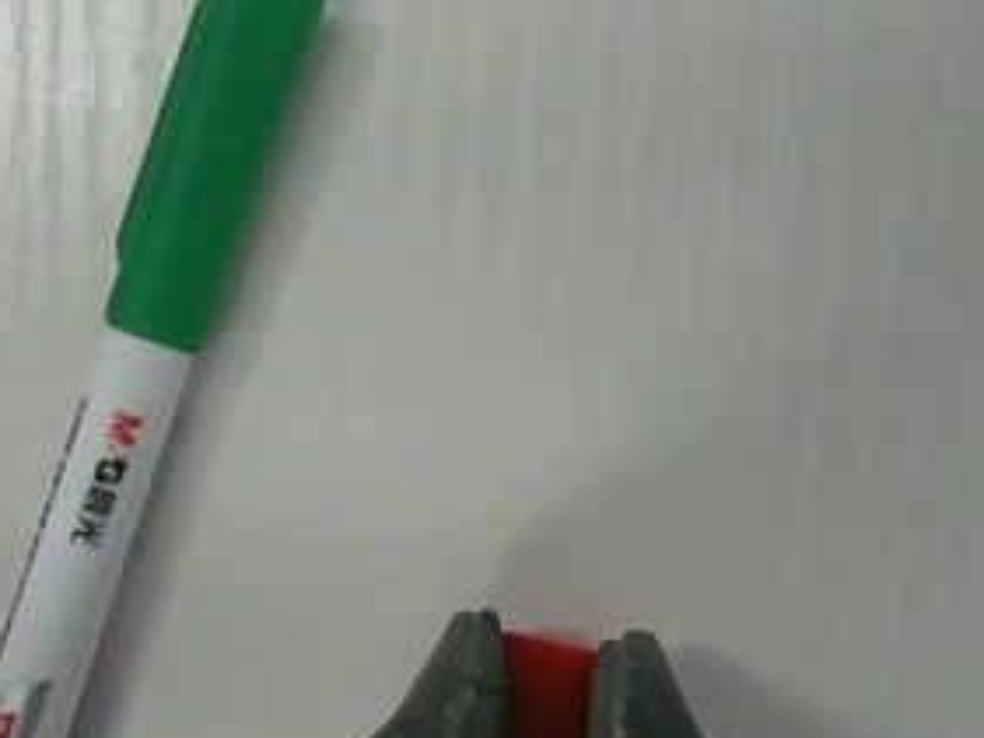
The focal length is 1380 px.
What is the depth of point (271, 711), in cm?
15.8
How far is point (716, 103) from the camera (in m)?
0.15
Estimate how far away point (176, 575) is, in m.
0.16
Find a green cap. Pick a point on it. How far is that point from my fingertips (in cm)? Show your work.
Where the fingertips would meet: pixel (596, 646), depth ≈ 14.9 cm
Green cap: pixel (253, 26), depth ≈ 14.4 cm
Ahead = object depth - fingertip depth = 14.4 - 14.9 = -0.5 cm
Right of the fingertips ≈ -3.6 cm
Down from the fingertips ≈ -6.6 cm
Total distance = √(ahead² + right² + down²) = √((-0.5)² + (-3.6)² + (-6.6)²) = 7.5 cm
